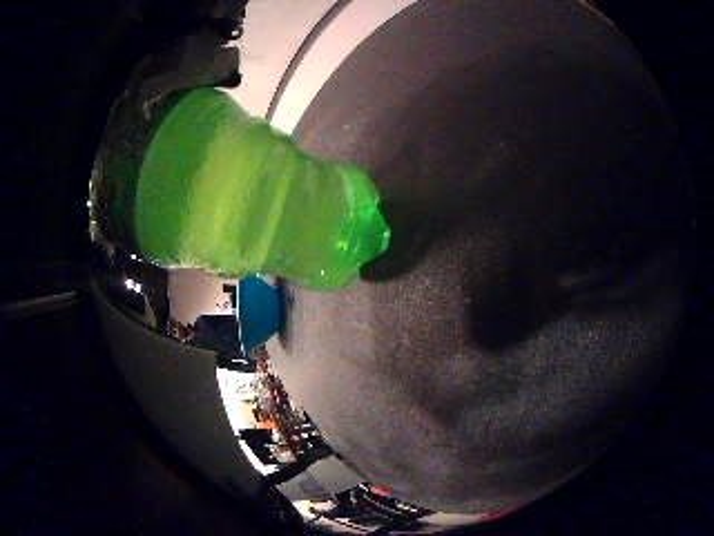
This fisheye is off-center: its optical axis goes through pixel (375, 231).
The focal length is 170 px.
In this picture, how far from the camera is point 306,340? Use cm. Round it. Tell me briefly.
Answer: The camera is separated from point 306,340 by 16cm.
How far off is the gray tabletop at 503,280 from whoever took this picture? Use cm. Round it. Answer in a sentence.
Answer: In camera coordinates, the gray tabletop at 503,280 has a depth of 6cm.
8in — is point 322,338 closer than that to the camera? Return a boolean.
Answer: true
